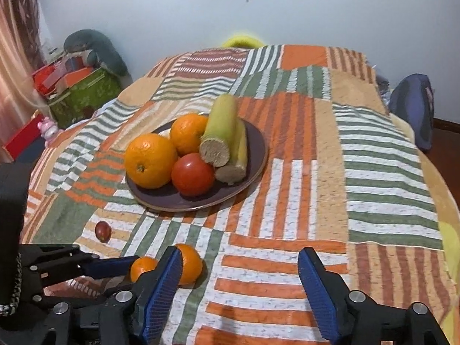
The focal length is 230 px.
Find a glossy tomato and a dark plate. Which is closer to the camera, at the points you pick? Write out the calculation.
Glossy tomato: pixel (193, 177), depth ≈ 23.7 cm
Dark plate: pixel (164, 198), depth ≈ 26.2 cm
Depths: 23.7 < 26.2
Closer to the camera: glossy tomato
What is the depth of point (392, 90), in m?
1.080
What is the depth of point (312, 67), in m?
0.423
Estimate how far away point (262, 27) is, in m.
1.050
